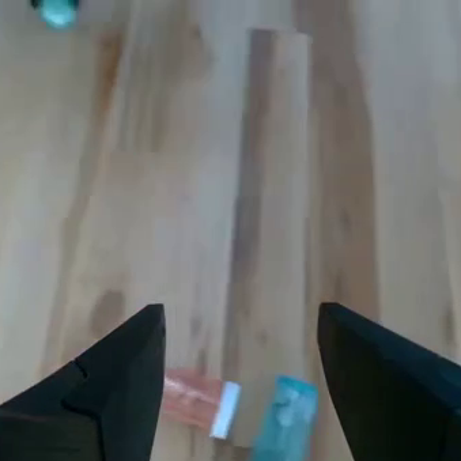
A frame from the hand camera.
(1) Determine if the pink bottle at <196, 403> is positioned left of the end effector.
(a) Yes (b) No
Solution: (a) Yes
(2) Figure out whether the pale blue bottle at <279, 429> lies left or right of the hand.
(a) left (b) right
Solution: (b) right
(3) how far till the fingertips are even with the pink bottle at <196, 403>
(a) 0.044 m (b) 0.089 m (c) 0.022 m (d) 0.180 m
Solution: (b) 0.089 m
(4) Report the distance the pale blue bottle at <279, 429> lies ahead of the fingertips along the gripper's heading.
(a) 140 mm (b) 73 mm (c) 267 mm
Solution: (b) 73 mm
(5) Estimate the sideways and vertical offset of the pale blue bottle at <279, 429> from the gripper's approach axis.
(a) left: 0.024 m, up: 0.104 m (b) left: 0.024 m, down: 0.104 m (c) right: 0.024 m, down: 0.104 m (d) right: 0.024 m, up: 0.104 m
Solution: (c) right: 0.024 m, down: 0.104 m
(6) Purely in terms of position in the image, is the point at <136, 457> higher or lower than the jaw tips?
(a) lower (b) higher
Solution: (a) lower
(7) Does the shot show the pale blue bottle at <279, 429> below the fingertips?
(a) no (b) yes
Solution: (b) yes
